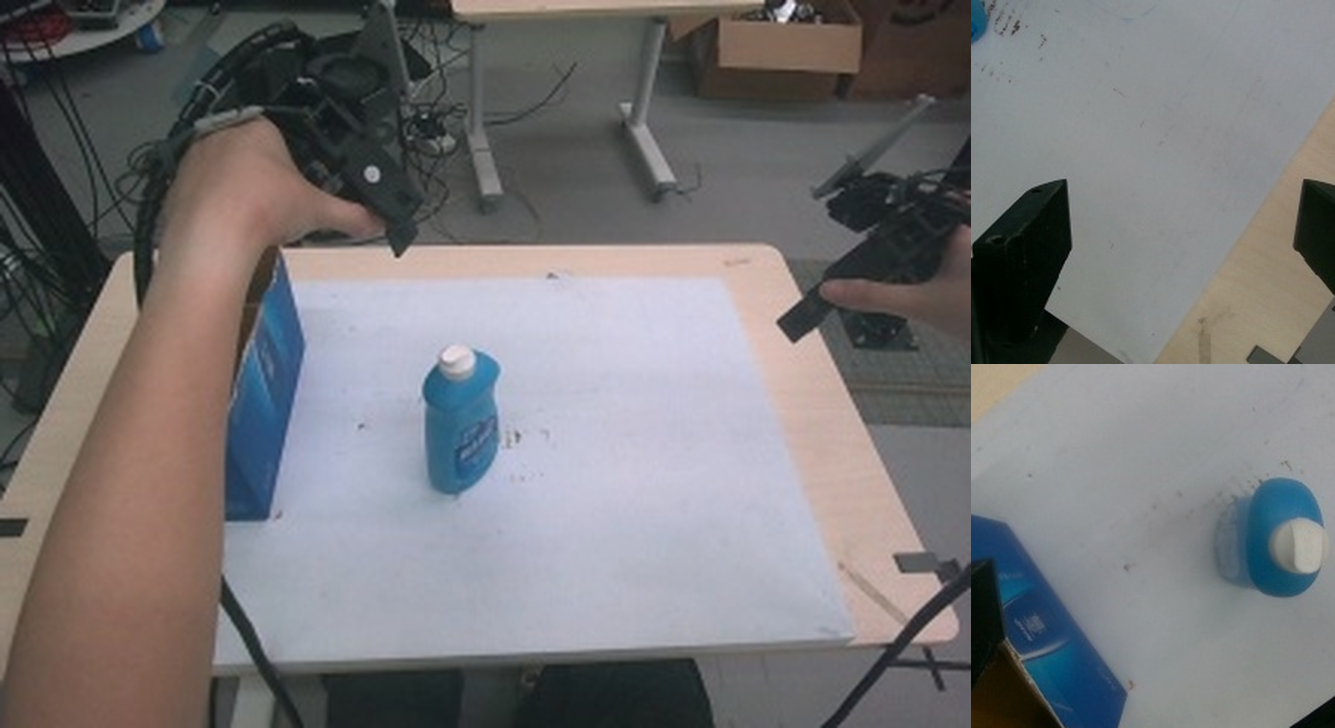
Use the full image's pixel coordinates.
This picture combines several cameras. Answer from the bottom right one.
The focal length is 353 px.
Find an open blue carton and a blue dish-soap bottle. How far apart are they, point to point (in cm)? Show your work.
Open blue carton: pixel (1046, 634), depth ~ 31.4 cm
Blue dish-soap bottle: pixel (1279, 547), depth ~ 21.1 cm
Gap across the image ~ 18.3 cm
Depth gap = 31.4 - 21.1 = 10.3 cm
Distance = sqrt(gap across the image**2 + depth gap**2) = sqrt(18.3**2 + 10.3**2) = 21.0 cm
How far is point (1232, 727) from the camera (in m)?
0.399
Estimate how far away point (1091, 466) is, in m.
0.404
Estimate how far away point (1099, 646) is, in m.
0.406
